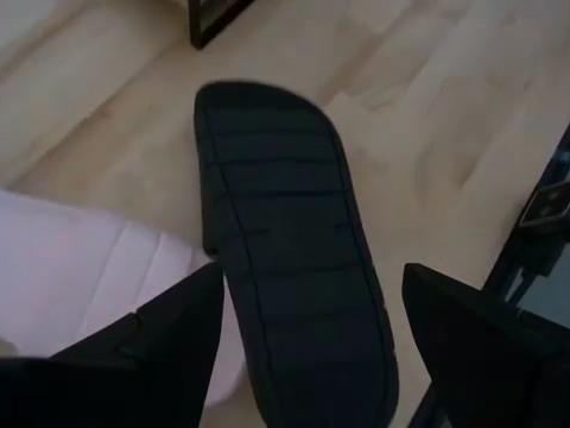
From the camera's view, does the pink slide @ (37, 268) add to the count of things on the gripper's left side?
Answer:
yes
If you subtract the horizontal image position of the pink slide @ (37, 268) from that of the sole-up black slide @ (283, 232), measured from the left edge, is the result positive?
Answer:
yes
